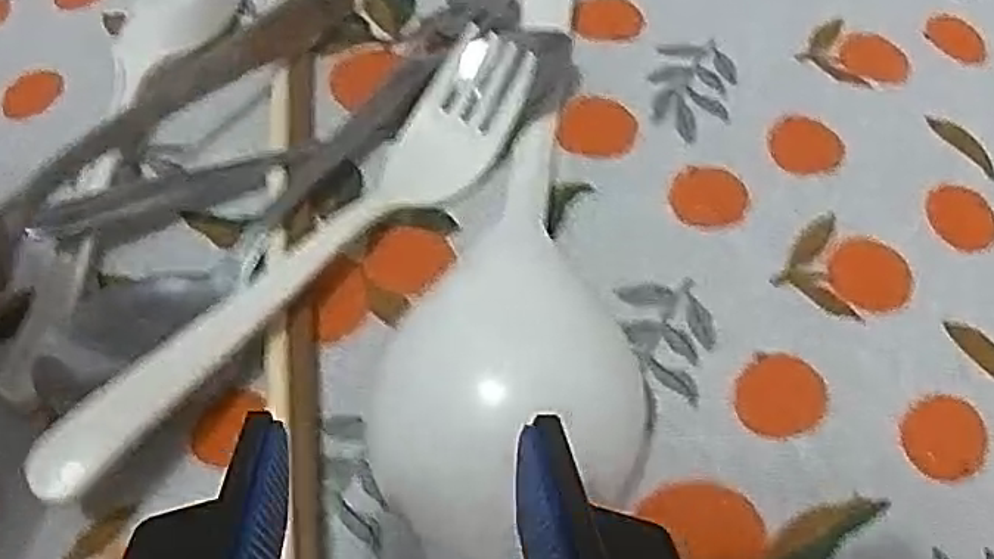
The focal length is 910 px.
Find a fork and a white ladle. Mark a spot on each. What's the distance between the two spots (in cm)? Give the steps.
Fork: pixel (460, 127), depth ≈ 22.4 cm
White ladle: pixel (509, 341), depth ≈ 16.9 cm
Gap across the image ≈ 4.6 cm
Depth gap = 22.4 - 16.9 = 5.5 cm
Distance = sqrt(gap across the image^2 + depth gap^2) = sqrt(4.6^2 + 5.5^2) = 7.2 cm
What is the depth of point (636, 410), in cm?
17.0
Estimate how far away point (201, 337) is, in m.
0.183
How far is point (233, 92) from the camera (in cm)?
24.8
